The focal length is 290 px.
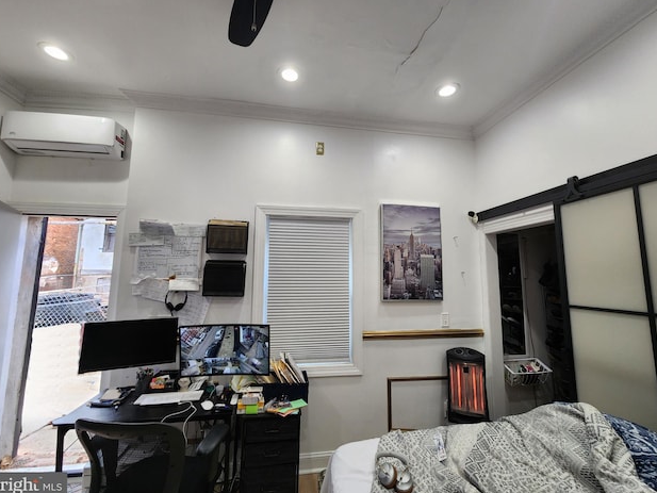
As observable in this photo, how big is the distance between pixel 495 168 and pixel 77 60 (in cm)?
352

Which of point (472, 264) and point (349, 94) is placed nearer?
point (349, 94)

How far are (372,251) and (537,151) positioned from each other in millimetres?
1536

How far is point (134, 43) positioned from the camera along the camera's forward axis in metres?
1.91

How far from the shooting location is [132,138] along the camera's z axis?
95.4 inches

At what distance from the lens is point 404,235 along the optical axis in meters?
2.76

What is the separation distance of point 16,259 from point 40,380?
135 cm

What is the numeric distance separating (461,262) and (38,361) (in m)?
4.27

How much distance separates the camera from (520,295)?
331 centimetres

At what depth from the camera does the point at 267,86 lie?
234 centimetres

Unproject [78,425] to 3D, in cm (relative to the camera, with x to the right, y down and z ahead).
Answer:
(-101, 72, 115)

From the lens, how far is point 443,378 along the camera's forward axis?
8.93 feet

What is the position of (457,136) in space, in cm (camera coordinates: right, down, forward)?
(133, -114, 300)

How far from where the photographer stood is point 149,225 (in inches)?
92.1

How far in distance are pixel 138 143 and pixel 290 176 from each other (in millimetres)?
1301

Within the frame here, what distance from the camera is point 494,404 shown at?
2.70 metres

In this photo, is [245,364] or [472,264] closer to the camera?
[245,364]

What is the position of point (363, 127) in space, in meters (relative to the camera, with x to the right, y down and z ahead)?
(0.34, -1.17, 2.82)

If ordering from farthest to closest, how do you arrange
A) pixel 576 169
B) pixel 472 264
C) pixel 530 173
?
pixel 472 264
pixel 530 173
pixel 576 169

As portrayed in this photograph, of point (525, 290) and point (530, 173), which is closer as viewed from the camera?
point (530, 173)

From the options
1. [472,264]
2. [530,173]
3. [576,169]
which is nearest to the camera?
[576,169]

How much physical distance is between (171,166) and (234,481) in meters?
2.54

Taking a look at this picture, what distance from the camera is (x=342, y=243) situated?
2.72m
